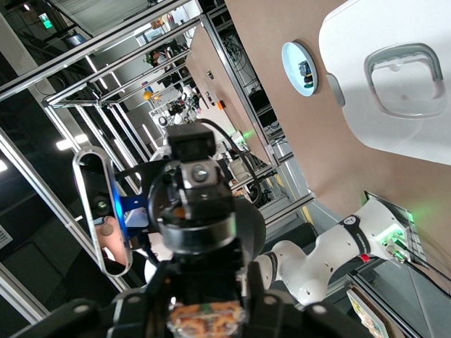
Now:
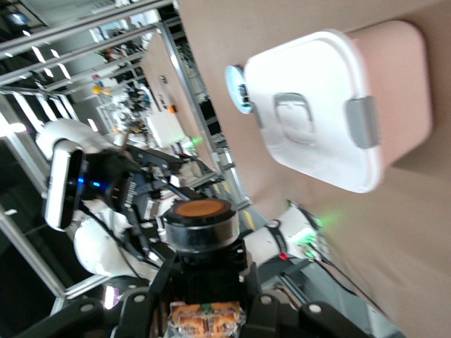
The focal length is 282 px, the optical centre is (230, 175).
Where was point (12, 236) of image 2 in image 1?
[82, 241]
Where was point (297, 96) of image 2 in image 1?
[414, 47]
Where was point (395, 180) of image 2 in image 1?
out of view
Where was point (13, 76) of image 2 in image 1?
[73, 89]
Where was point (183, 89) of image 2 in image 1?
[232, 82]
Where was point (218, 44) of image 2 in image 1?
[271, 21]
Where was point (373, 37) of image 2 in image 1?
out of view
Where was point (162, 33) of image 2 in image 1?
[206, 26]
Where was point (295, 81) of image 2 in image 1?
[410, 26]
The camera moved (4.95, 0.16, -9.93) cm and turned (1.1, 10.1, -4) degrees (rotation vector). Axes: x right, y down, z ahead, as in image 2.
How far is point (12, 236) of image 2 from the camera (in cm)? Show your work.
Match in image 1: (82, 241)
Lens distortion: small
With the camera's turn undone = (82, 241) rotated by (-1.1, -10.1, 4) degrees = (5, 241)
Shift in x = 5 − 12 = -7 px, too small to triangulate
Depth ≈ 133.7 cm
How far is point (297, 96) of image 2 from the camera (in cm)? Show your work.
Match in image 1: (414, 47)
Lens distortion: small
With the camera's turn undone = (414, 47) rotated by (-1.1, -10.1, 4) degrees = (356, 75)
Shift in x = 356 − 297 = 59 px
Pixels from centre = 356 − 230 = 126 px
Depth = (focal length × move right − pixels from centre × move ahead) ÷ shift = (282 × 4.95 − 126 × (-9.93)) ÷ 59 = (1395.9 − (-1251.18)) ÷ 59 = 2647.08 ÷ 59 = 44.9 cm
